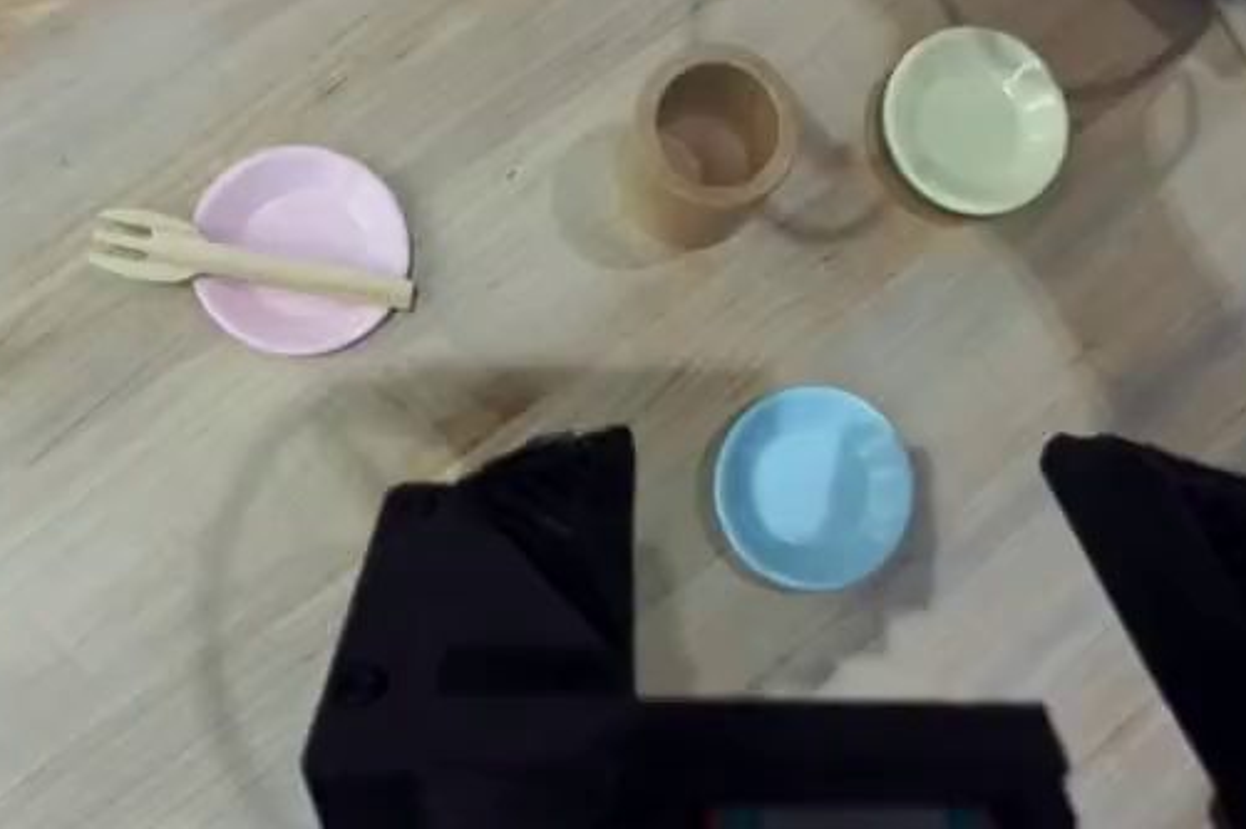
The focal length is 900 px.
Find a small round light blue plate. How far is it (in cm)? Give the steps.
Pixel: (815, 487)
Edge pixels: (812, 388), (812, 591)
Apparent size = 591 − 388 = 203 px
Physical size ≈ 7.9 cm
Distance = focal length × physical size ÷ apparent size = 900 × 7.9 ÷ 203 = 35.0 cm
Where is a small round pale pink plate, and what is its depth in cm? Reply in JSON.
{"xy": [301, 246], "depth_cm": 34.1}
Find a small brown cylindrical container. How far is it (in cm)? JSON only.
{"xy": [716, 137], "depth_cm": 35.9}
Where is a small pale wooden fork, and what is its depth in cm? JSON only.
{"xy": [244, 266], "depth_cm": 32.7}
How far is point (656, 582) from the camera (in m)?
0.351
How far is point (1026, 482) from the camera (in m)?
0.373
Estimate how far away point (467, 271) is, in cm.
35.3
